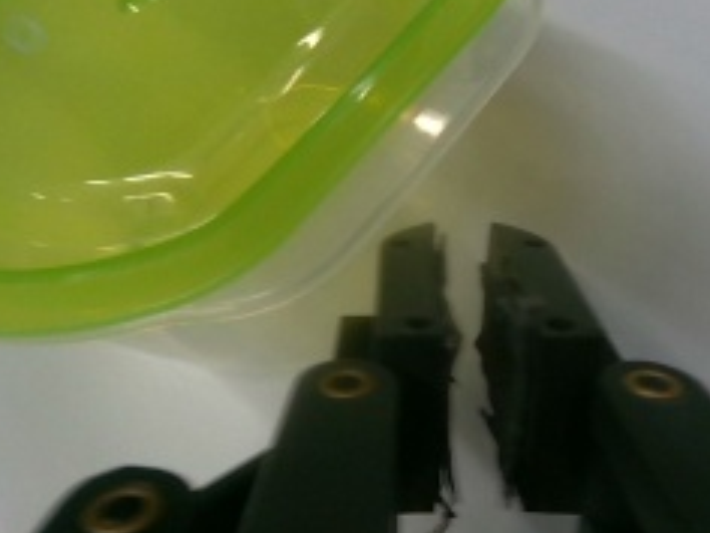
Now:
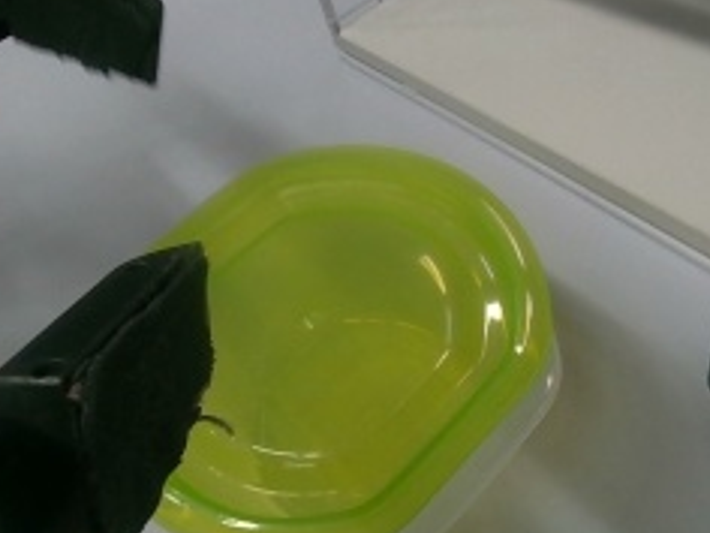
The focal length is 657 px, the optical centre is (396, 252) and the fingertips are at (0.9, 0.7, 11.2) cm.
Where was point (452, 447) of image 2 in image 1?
[349, 129]
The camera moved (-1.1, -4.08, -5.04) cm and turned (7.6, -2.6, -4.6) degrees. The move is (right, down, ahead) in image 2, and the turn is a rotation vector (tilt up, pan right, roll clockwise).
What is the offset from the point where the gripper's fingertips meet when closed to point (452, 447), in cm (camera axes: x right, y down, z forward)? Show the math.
In image 1: (349, 129)
Lens distortion: small
With the camera's turn undone = (349, 129) rotated by (-7.6, 2.6, 4.6) degrees = (386, 215)
Parallax in y = 215 - 447 = -232 px
Pixels from centre = 215 - 252 = -37 px
Depth = (focal length * move down - pixels from centre * move ahead) / parallax = (657 * (-4.08) - (-37) * (-5.04)) / (-232) = (-2680.56 - 186.48) / (-232) = -2867.04 / (-232) = 12.4 cm
Right of the camera = (x - centre x) * depth / focal length = (452 - 396) * 12.4 / 657 = 1.1 cm
Down from the camera = (y - centre y) * depth / focal length = (447 - 252) * 12.4 / 657 = 3.7 cm
From the fingertips = (right, down, depth) - fingertips = (1.1, 3.7, 12.4) - (0.9, 0.7, 11.2) = (0.2, 3.0, 1.2) cm
If I closed now, would that point be between the fingertips? no
